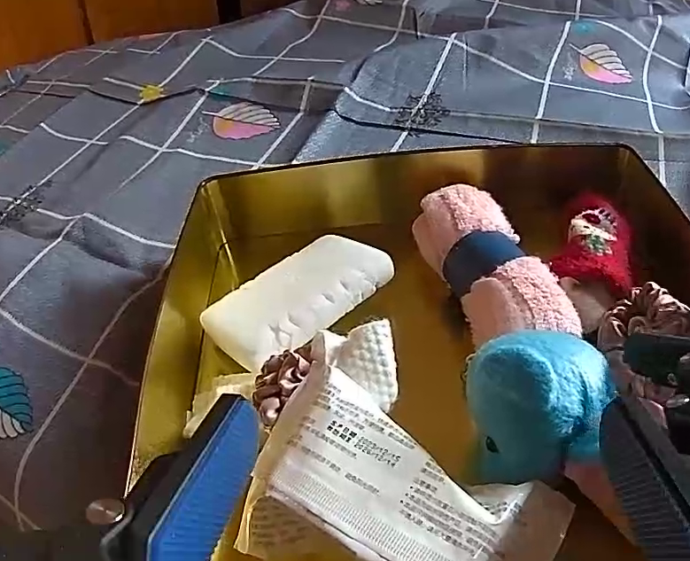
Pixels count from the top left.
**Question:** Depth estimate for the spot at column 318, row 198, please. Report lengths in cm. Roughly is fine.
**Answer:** The spot at column 318, row 198 sits 34 cm from the camera.

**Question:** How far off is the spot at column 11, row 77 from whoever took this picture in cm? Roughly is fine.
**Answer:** In this image, the depth of the spot at column 11, row 77 is roughly 66 cm.

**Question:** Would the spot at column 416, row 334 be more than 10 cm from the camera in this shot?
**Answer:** yes

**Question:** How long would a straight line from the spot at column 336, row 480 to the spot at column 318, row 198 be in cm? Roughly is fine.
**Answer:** Measured point to point, the spot at column 336, row 480 and the spot at column 318, row 198 are 20 cm apart.

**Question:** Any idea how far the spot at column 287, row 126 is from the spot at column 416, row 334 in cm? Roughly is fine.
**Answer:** The vector from the spot at column 287, row 126 to the spot at column 416, row 334 has a length of 25 cm.

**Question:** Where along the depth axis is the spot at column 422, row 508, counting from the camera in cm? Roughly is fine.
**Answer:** In camera coordinates, the spot at column 422, row 508 has a depth of 17 cm.

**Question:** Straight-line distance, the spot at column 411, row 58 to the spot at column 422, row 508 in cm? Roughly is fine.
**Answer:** distance from the spot at column 411, row 58 to the spot at column 422, row 508 is roughly 42 cm

